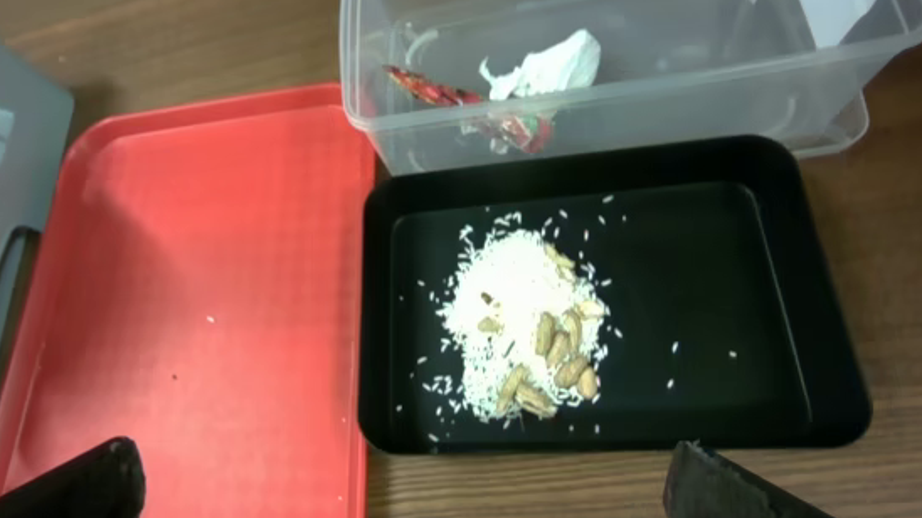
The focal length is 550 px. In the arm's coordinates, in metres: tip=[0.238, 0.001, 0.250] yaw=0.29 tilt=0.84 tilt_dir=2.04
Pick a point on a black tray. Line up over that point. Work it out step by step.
Black tray: at (709, 258)
Spot straight below the gripper: (491, 485)
Offset right in the image ~ 0.149 m
Offset up in the image ~ 0.138 m
Image right, in the arm's axes = (cos(yaw), sin(yaw)) = (cos(0.29), sin(0.29)) = (0.958, 0.286)
Image up, in the arm's axes = (-sin(yaw), cos(yaw)) = (-0.286, 0.958)
Move = offset right * image right + offset up * image up = 0.149 * (0.958, 0.286) + 0.138 * (-0.286, 0.958) = (0.103, 0.175) m
New position = tip + move = (0.238, 0.001) + (0.103, 0.175) = (0.341, 0.176) m
Distance to move = sqrt(0.103**2 + 0.175**2) = 0.203 m
Lined up already (within 0.02 m)? 0.203 >= 0.02, so no
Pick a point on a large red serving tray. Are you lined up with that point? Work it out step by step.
Large red serving tray: at (185, 350)
Spot straight below the gripper: (491, 485)
Offset right in the image ~ -0.225 m
Offset up in the image ~ 0.095 m
Image right, in the arm's axes = (cos(yaw), sin(yaw)) = (cos(0.29), sin(0.29)) = (0.958, 0.286)
Image up, in the arm's axes = (-sin(yaw), cos(yaw)) = (-0.286, 0.958)
Move = offset right * image right + offset up * image up = -0.225 * (0.958, 0.286) + 0.095 * (-0.286, 0.958) = (-0.243, 0.027) m
New position = tip + move = (0.238, 0.001) + (-0.243, 0.027) = (-0.005, 0.028) m
Distance to move = sqrt((-0.243)**2 + 0.027**2) = 0.244 m
Lined up (within 0.02 m)? 0.244 >= 0.02, so no
